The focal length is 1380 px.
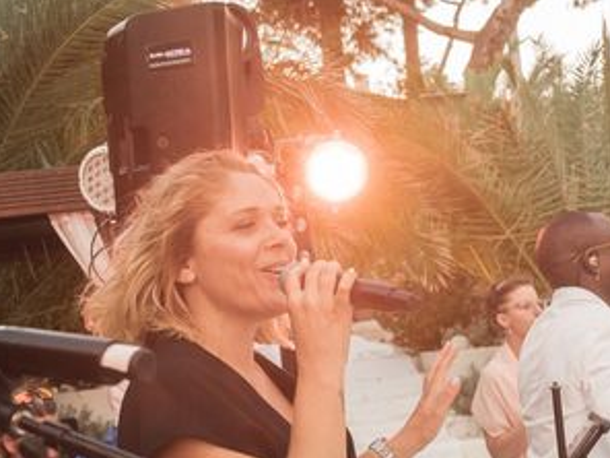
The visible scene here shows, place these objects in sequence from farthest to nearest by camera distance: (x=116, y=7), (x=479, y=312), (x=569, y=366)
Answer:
(x=479, y=312)
(x=116, y=7)
(x=569, y=366)

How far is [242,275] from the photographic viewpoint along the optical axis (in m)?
2.79

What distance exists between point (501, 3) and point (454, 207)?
1203 cm

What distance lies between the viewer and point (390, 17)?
26.8 m

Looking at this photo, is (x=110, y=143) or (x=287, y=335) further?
(x=110, y=143)

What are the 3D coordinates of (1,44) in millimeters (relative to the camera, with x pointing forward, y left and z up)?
(9240, 2042, 1240)

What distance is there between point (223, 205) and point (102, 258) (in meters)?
4.22

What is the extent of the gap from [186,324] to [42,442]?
1.07m

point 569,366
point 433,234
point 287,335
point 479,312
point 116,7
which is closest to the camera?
point 287,335

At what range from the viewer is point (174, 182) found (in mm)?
2905

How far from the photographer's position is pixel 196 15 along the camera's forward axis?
510cm

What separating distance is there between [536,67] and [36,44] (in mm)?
6089

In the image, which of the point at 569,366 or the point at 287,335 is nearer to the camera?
the point at 287,335

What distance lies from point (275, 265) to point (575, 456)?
1.32 m

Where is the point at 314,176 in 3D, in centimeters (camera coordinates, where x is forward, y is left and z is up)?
(486, -3, 18)

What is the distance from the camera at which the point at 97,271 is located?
22.4 ft

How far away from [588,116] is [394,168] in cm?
345

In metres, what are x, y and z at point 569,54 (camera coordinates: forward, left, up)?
(14.46, -2.69, 1.76)

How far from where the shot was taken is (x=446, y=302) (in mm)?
20095

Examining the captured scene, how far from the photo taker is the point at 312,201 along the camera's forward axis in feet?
16.4

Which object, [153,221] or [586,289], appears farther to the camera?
[586,289]

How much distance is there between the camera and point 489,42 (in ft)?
79.1

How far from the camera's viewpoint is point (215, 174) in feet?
9.51
